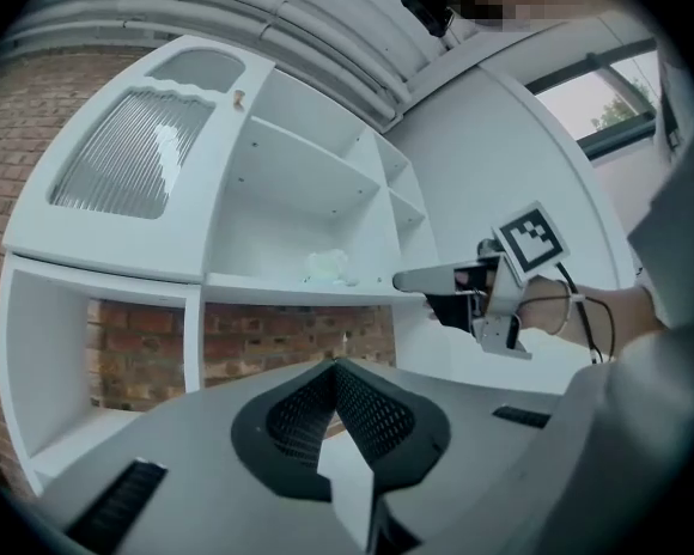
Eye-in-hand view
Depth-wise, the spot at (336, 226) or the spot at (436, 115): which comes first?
spot at (336, 226)
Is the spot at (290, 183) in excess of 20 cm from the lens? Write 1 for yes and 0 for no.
1
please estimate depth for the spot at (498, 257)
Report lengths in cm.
14.5
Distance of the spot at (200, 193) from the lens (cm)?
16.7
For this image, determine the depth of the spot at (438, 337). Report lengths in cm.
62.4
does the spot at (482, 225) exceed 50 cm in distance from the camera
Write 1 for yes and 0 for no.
1
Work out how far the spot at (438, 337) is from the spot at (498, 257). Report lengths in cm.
57.2
